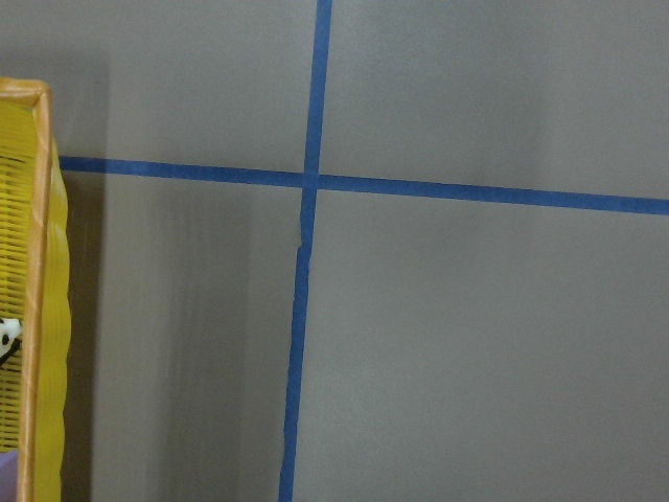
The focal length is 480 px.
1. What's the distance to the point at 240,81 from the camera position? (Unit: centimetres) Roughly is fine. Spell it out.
Thirty-three centimetres.
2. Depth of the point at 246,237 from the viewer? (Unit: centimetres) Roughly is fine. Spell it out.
Thirty-four centimetres.
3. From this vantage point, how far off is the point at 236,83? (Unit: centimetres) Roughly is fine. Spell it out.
Thirty-three centimetres.
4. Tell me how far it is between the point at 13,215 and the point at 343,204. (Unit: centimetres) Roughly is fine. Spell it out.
Twenty-three centimetres.
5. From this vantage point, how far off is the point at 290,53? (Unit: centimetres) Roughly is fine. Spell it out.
Thirty-three centimetres.
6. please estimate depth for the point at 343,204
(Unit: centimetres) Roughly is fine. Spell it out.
Thirty-three centimetres.
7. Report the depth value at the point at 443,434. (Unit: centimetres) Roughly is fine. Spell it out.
Thirty-four centimetres.
